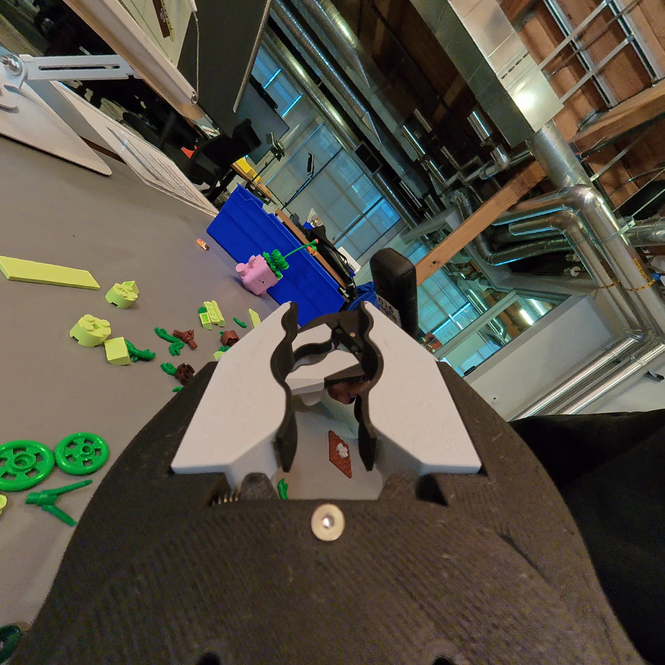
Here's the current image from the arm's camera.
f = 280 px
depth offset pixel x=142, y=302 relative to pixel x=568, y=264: -3.02 m.
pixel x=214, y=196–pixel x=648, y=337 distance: 4.31 m.
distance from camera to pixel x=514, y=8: 2.17 m.
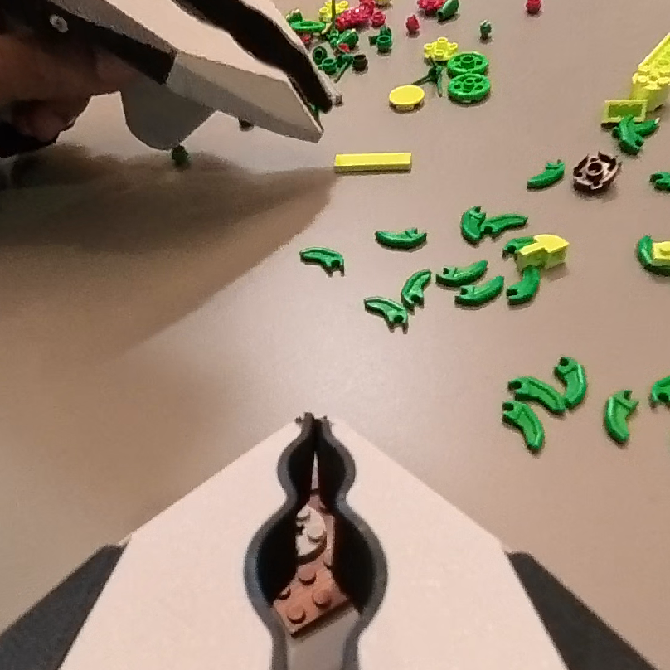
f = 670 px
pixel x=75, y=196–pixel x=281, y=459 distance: 0.24 m.
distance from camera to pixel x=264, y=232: 0.28 m.
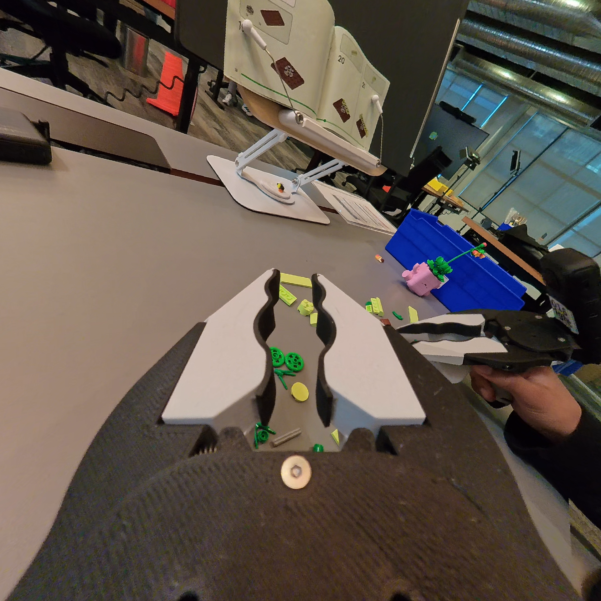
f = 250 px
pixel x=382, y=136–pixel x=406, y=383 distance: 0.46 m.
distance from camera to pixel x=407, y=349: 0.08 m.
